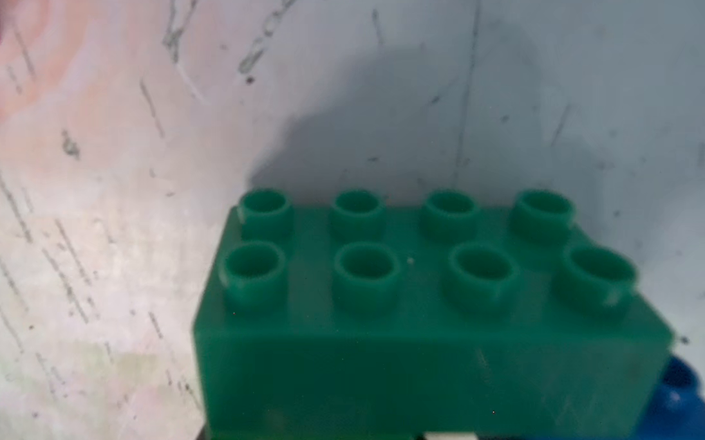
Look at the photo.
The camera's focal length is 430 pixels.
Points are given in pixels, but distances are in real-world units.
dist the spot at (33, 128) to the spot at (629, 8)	0.112 metres
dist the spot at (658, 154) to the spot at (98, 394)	0.139 metres
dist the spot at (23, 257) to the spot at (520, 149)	0.108 metres
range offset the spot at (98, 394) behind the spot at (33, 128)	0.034 metres
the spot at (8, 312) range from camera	0.096 metres
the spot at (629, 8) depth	0.080 metres
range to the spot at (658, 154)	0.094 metres
